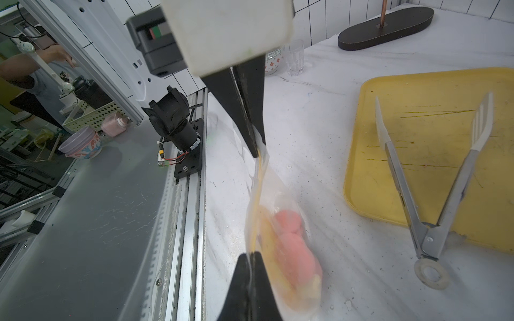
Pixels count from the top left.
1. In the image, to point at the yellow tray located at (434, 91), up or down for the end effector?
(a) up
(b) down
a
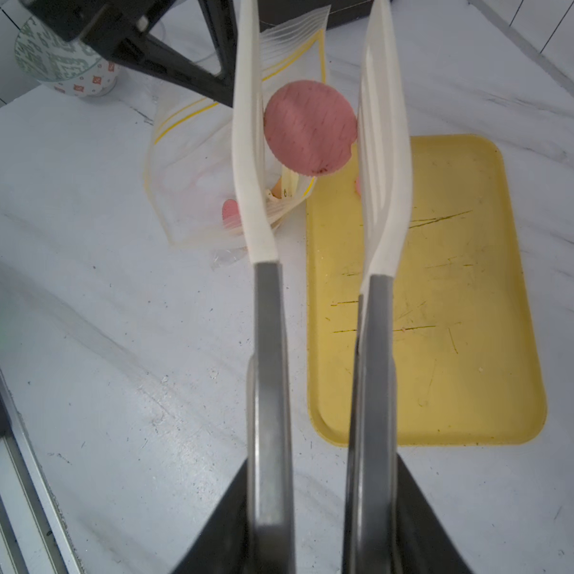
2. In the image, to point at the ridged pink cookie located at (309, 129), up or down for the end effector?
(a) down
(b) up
b
